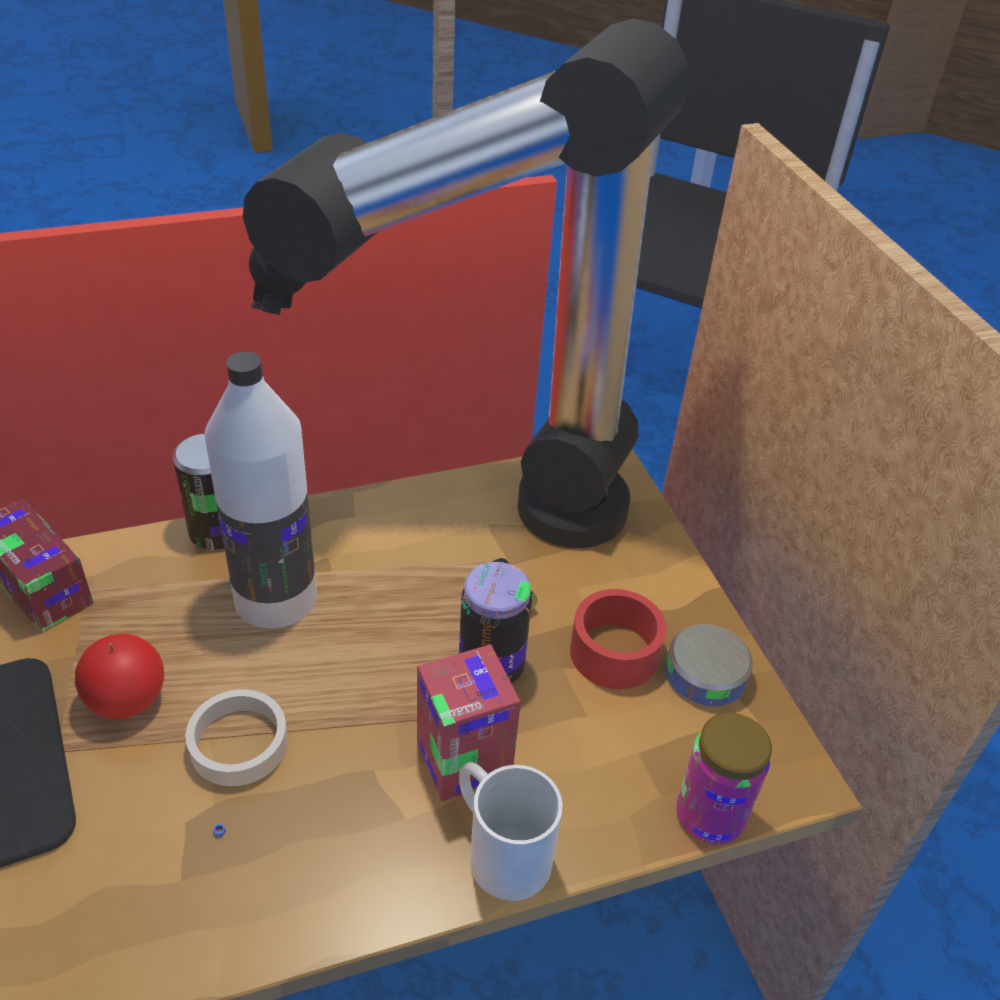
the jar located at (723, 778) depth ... 89 centimetres
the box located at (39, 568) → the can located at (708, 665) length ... 68 centimetres
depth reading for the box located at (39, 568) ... 106 centimetres
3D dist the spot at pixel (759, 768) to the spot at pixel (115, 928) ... 55 centimetres
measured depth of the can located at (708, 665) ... 107 centimetres
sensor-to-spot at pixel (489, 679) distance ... 93 centimetres
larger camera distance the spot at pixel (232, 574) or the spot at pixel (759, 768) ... the spot at pixel (232, 574)
